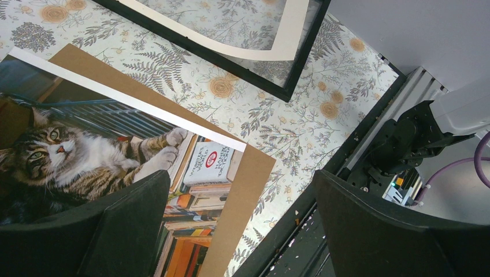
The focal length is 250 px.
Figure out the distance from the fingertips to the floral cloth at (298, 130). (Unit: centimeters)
Roughly 33.3 cm

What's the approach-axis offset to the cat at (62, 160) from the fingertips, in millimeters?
Roughly 121 mm

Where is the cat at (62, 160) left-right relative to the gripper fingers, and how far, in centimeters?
Left by 25.8 cm

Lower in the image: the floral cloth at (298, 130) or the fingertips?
The fingertips

